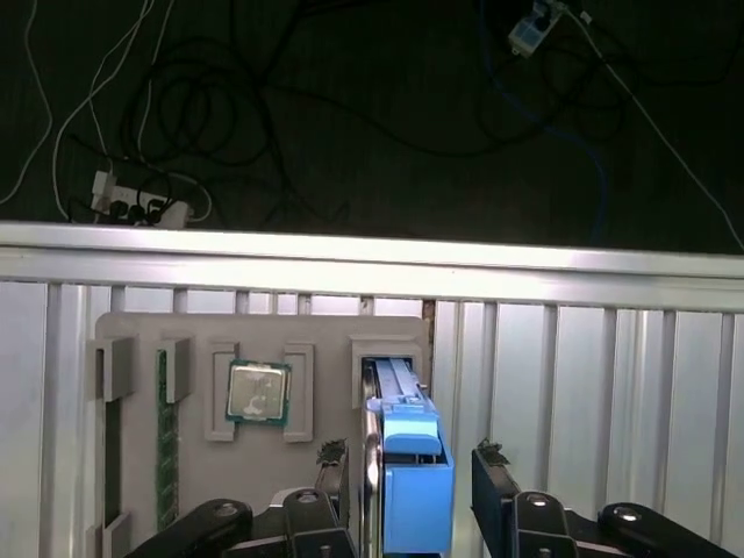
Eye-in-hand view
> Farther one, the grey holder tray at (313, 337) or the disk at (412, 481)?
grey holder tray
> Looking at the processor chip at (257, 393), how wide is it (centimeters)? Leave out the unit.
3.5
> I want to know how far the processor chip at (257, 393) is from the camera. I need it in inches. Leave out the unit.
10.7
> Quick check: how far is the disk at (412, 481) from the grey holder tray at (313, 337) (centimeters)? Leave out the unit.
16.0
